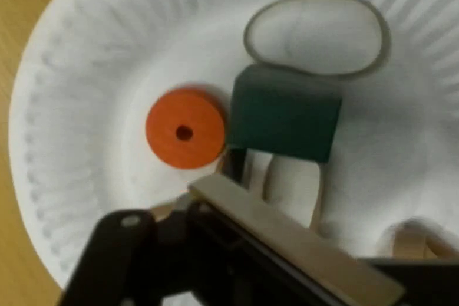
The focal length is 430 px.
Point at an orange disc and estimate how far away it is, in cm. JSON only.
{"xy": [185, 116], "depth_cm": 19.2}
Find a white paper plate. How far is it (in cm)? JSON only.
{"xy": [136, 36], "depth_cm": 19.1}
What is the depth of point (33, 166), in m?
0.199
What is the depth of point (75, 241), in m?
0.211
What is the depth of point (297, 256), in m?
0.086
